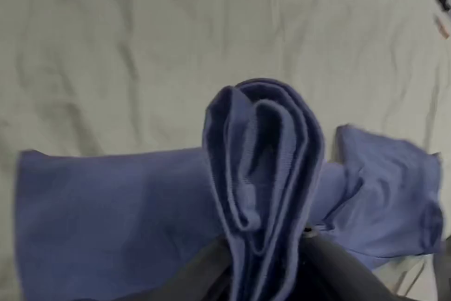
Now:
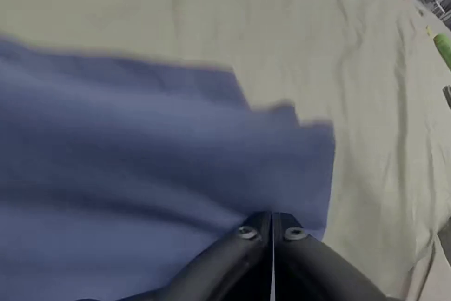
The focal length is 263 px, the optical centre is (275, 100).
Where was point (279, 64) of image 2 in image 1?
[344, 117]
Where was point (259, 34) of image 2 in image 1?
[333, 92]
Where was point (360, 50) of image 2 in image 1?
[401, 101]
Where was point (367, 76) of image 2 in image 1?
[402, 125]
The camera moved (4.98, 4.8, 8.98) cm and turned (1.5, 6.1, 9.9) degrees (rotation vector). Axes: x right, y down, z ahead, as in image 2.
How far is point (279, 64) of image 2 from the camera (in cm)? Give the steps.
Match in image 1: (344, 117)
Lens distortion: small
Without the rotation = (344, 117) rotated by (-1.5, -6.1, -9.9) degrees = (317, 114)
Disparity in y = 114 - 64 = 50 px
Pixels from centre = 114 - 100 = 14 px
Depth = (focal length * move down - pixels from centre * move ahead) / disparity = (263 * 4.8 - 14 * 8.98) / 50 = (1262.4 - 125.72) / 50 = 1136.68 / 50 = 22.7 cm
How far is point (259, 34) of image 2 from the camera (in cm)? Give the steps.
Match in image 1: (333, 92)
Lens distortion: small
Without the rotation = (333, 92) rotated by (-1.5, -6.1, -9.9) degrees = (303, 92)
Disparity in y = 92 - 34 = 58 px
Pixels from centre = 92 - 100 = -8 px
Depth = (focal length * move down - pixels from centre * move ahead) / disparity = (263 * 4.8 - (-8) * 8.98) / 58 = (1262.4 - (-71.84)) / 58 = 1334.24 / 58 = 23.0 cm
